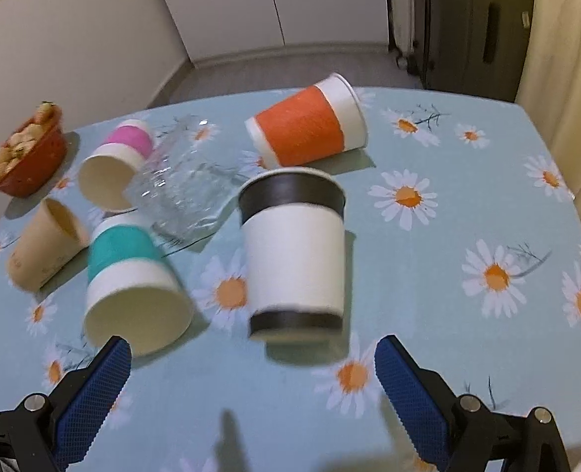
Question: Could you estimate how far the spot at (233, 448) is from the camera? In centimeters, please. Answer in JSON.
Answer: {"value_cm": 15.7}

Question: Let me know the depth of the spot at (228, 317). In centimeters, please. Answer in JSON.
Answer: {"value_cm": 20.9}

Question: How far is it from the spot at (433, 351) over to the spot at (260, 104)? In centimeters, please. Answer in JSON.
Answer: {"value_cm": 31.9}

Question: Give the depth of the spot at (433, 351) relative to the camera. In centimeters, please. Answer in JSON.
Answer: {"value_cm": 17.5}

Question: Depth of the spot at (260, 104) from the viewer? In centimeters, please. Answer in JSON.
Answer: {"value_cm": 35.0}

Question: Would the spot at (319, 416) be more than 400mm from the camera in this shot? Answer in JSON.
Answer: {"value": false}

